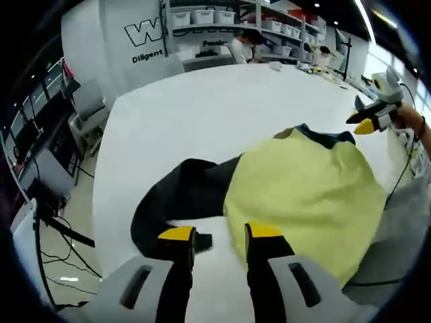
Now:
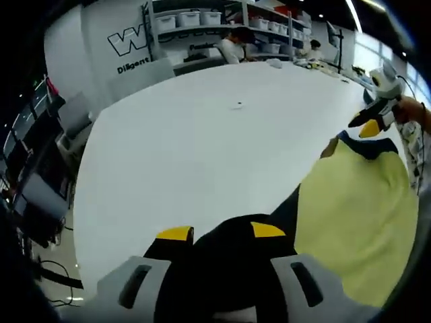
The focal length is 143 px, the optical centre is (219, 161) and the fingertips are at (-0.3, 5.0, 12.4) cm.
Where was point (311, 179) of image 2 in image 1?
[257, 152]
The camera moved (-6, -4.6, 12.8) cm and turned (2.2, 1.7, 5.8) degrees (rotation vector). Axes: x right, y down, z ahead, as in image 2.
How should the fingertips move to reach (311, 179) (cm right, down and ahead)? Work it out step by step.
Same point in image 1: (257, 152)
Lens distortion: too large to triangulate
Depth ≈ 17.5 cm
Right of the camera ≈ 13.4 cm
Down from the camera ≈ 2.6 cm
Offset = (right, down, depth) − fingertips = (13.4, 2.6, 17.5) − (-0.3, 5.0, 12.4) = (13.7, -2.4, 5.1) cm
Between the fingers? no
